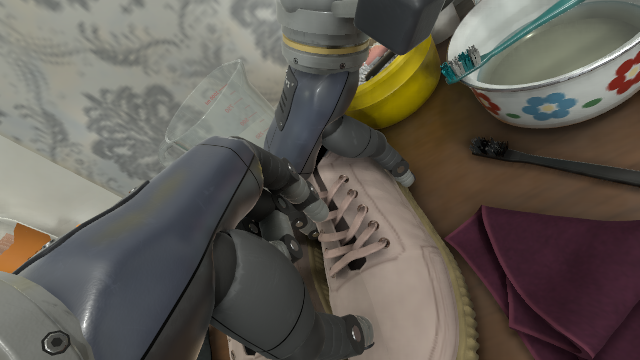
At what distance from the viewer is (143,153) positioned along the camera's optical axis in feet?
1.69

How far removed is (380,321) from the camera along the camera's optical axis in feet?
0.66

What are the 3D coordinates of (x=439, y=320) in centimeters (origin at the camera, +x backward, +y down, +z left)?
(-19.4, 8.1, -6.9)

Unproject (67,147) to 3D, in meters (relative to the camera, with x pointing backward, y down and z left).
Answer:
(-0.492, -0.048, 0.372)

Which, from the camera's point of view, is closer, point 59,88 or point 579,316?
point 579,316

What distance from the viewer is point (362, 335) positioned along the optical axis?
0.499 ft

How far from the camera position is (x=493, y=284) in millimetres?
221

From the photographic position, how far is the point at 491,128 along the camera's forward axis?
11.56 inches

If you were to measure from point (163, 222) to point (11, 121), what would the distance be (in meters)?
0.54

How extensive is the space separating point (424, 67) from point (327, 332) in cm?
29.1

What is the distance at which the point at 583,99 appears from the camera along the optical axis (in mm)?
221

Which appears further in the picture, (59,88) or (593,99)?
(59,88)

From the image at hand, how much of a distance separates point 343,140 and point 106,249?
18.1cm

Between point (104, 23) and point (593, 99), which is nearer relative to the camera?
point (593, 99)

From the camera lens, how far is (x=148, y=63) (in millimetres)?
427

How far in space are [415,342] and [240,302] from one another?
0.13 m

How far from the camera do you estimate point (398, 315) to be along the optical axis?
7.81 inches

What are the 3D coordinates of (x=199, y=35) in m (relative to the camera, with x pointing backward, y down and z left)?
(-0.413, -0.178, 0.149)

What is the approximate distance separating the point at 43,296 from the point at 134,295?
0.049 ft

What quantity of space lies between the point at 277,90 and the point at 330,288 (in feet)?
1.05

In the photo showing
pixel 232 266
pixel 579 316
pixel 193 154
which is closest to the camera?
pixel 232 266

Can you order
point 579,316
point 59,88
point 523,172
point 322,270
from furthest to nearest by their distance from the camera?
point 59,88 → point 322,270 → point 523,172 → point 579,316

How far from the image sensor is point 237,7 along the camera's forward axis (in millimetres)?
397
